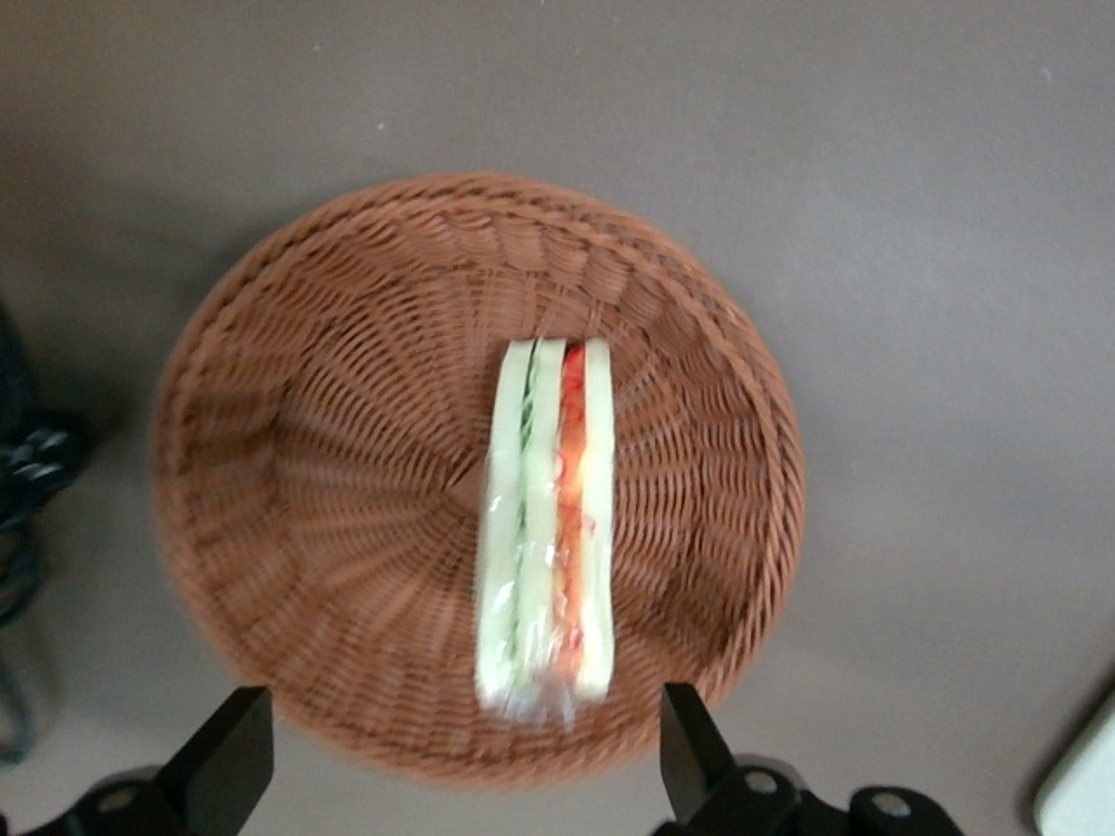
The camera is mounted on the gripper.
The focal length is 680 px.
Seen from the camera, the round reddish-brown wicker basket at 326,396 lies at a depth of 329 mm.
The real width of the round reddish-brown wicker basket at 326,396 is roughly 288 mm.
